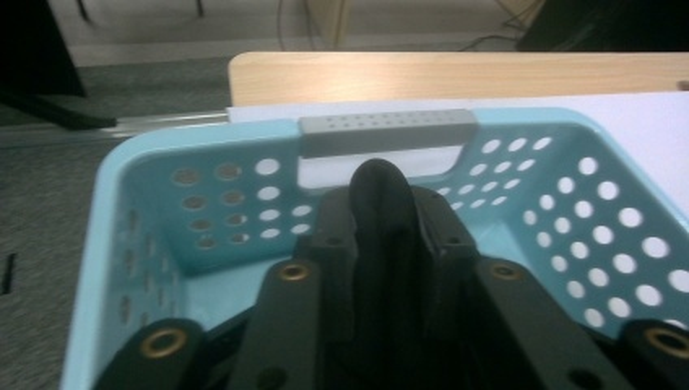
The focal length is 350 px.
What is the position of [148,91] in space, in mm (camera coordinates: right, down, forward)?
(-640, -337, 1143)

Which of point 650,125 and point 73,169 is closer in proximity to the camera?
point 650,125

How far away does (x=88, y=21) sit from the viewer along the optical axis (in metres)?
1.290

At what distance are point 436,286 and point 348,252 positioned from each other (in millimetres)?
20

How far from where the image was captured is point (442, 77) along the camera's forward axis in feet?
1.167

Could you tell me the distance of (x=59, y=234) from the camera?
873 mm

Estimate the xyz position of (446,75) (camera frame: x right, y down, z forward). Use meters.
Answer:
(0.103, -0.122, 0.359)

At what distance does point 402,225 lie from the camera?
89mm

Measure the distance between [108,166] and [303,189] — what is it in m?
0.074

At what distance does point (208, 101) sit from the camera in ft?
3.817

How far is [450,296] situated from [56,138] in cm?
127.5

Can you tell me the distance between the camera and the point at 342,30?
4.683ft

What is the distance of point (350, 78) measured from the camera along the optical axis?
12.99 inches

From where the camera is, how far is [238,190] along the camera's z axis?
0.146 metres

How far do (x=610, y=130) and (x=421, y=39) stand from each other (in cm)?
147.0

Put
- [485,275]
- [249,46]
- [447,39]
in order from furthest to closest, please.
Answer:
1. [447,39]
2. [249,46]
3. [485,275]

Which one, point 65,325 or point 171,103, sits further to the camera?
point 171,103

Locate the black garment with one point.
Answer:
[382,190]
